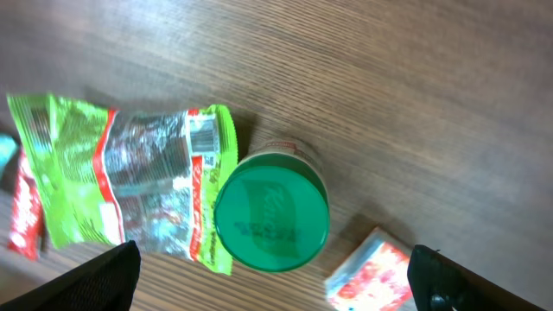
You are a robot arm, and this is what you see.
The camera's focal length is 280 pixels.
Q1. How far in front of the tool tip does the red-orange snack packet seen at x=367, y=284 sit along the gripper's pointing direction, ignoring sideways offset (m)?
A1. 0.085 metres forward.

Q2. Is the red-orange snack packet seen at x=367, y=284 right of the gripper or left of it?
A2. Looks like right.

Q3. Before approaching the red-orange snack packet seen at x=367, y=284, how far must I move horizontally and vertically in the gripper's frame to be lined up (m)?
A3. Move the gripper 0.073 metres right and 0.112 metres down.

